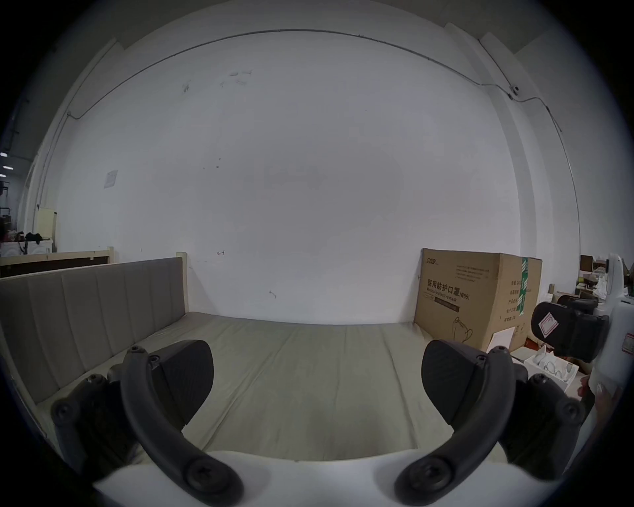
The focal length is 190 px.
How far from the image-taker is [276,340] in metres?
0.818

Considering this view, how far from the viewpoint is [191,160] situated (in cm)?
98.3

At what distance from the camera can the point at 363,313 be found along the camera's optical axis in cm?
109.5

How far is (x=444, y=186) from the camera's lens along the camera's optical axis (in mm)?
1088

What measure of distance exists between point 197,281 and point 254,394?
852 mm

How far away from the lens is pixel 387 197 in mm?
1071

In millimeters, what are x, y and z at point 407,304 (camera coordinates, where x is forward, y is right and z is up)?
(1114, 594, -331)

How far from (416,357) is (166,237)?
5.216 feet

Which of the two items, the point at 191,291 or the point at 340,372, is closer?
the point at 340,372

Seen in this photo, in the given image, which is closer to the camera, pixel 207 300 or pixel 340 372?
pixel 340 372

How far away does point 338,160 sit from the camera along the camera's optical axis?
1.044 meters

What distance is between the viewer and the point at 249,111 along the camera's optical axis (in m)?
0.990

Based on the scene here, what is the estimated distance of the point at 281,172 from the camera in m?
1.029

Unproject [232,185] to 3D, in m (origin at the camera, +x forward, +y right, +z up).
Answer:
(1.014, -0.508, 0.413)

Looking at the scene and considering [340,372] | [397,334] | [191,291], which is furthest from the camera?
[191,291]

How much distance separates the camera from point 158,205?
0.979 metres

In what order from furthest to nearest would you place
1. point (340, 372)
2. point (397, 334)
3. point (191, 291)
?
point (191, 291) > point (397, 334) > point (340, 372)

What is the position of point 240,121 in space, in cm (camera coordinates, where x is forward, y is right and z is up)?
(99.1, -51.6, 89.4)

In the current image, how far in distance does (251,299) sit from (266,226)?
1.426ft

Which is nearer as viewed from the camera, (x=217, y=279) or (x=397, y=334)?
(x=397, y=334)

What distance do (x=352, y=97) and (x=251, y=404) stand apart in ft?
5.679

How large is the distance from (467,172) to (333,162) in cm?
111.2

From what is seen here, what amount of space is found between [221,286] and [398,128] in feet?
5.199
